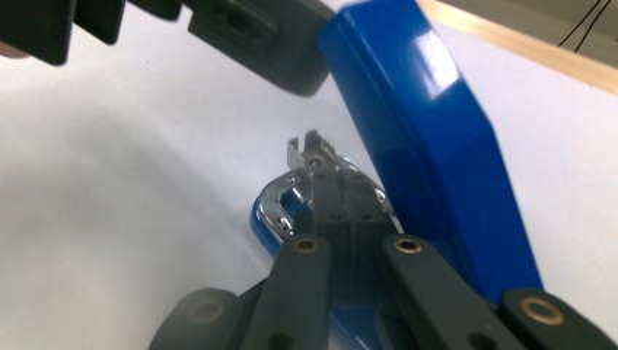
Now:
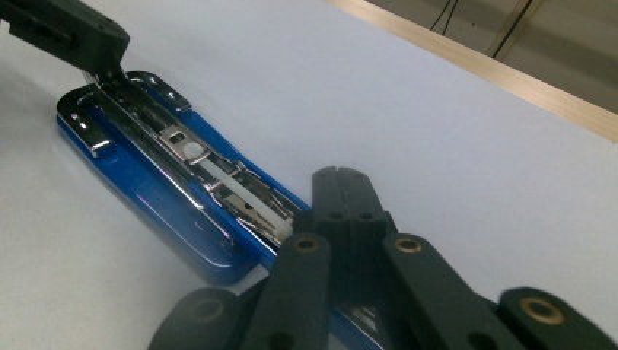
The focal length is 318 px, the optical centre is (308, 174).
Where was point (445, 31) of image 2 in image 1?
[579, 47]
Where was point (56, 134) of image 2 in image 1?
[248, 230]
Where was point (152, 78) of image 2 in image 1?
[352, 167]
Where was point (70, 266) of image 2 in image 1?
out of view
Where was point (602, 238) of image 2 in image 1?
out of view
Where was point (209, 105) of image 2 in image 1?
hidden
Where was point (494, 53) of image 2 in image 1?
out of view
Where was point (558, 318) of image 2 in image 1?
on the gripper
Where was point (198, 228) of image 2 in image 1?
out of view
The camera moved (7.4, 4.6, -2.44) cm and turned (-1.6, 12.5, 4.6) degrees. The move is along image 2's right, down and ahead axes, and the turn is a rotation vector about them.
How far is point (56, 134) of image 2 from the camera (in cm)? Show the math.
Same point in image 1: (248, 230)
Lens distortion: small
Corrected for the turn = (248, 230) rotated by (1.6, -12.5, -4.6) degrees = (177, 232)
Shift in x = 177 - 56 = 121 px
Pixels from centre = 177 - 308 = -131 px
Depth = (focal length * move right - pixels from centre * move ahead) / shift = (318 * 7.4 - (-131) * (-2.44)) / 121 = (2353.2 - 319.64) / 121 = 2033.56 / 121 = 16.8 cm
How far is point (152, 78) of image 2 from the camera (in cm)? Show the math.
Same point in image 1: (352, 167)
Lens distortion: small
Corrected for the turn = (352, 167) rotated by (1.6, -12.5, -4.6) degrees = (281, 157)
Shift in x = 281 - 152 = 129 px
Pixels from centre = 281 - 308 = -27 px
Depth = (focal length * move right - pixels from centre * move ahead) / shift = (318 * 7.4 - (-27) * (-2.44)) / 129 = (2353.2 - 65.88) / 129 = 2287.32 / 129 = 17.7 cm
